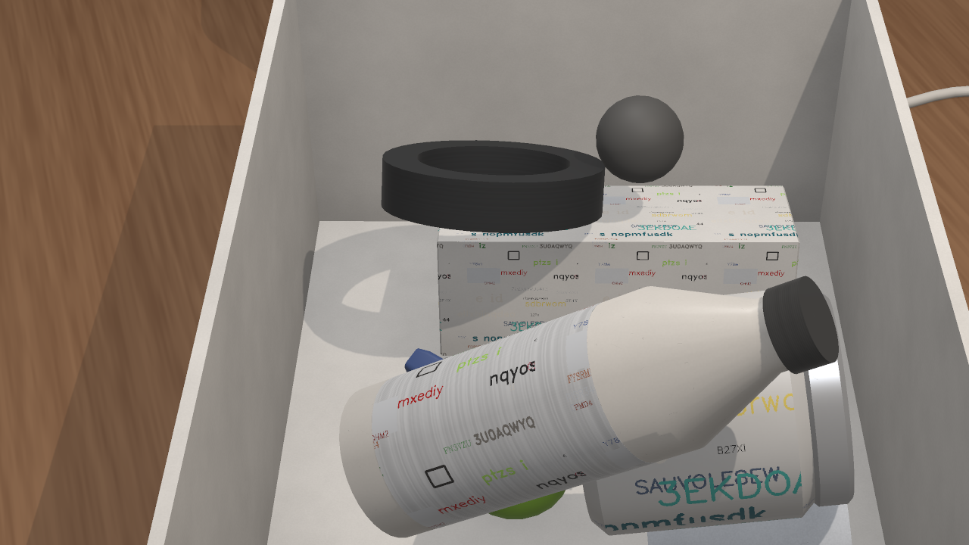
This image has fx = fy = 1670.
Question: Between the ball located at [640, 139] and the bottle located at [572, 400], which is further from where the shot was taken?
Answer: The ball is the farther one.

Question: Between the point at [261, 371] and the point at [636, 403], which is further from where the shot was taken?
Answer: The point at [261, 371] is the farther one.

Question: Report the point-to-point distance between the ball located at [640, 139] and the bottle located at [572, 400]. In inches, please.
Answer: roughly 10.3 in

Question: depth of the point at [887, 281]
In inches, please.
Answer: Looks like 30.3 in.

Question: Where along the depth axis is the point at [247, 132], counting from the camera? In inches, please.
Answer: It's about 29.4 in away.

